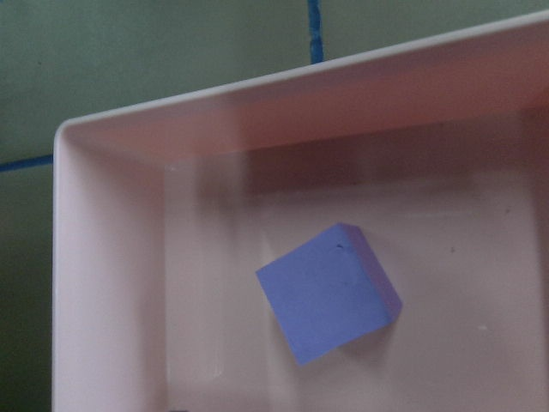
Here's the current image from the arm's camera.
Looking at this photo, is the point at column 256, row 125 farther from the camera than the point at column 33, row 391? Answer yes or no.
No.
Who is nearer to the camera, the point at column 7, row 27 or the point at column 408, row 245?
The point at column 408, row 245.
Is the point at column 148, row 75 out past 20 centimetres from the camera? Answer yes or no.
Yes.
Work out how far the point at column 141, row 320 is from the camera's viewpoint. Report lengths in centimeters. Roughly is fine. Say it as you would aloud.
Thirty-two centimetres.
dist the point at column 256, row 125 to the point at column 33, row 391 (centimeters)? Roughly is fine. Say it as you would aloud.
Thirty-eight centimetres.
the depth at the point at column 158, row 384 (centimeters)? Roughly is fine. Say it as you would aloud.
Thirty-three centimetres.
